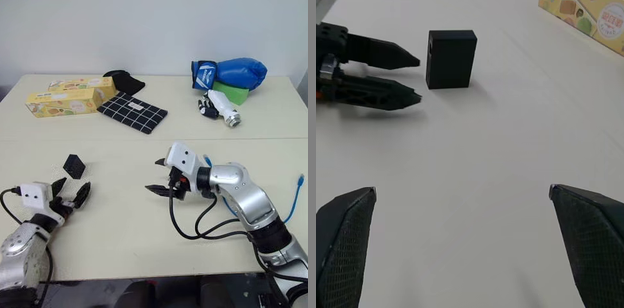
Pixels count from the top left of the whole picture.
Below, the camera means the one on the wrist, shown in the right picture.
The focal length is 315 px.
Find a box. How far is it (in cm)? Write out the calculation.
Position in the image: (451, 57)
Edges: (451, 30), (451, 87)
Size in pixels = 87 - 30 = 57 px
True size ~ 5.4 cm
Depth = focal length * true size / size in pixels = 315 * 5.4 / 57 = 29.8 cm
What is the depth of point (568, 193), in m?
0.093
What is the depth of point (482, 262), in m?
0.191
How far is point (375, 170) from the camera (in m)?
0.237
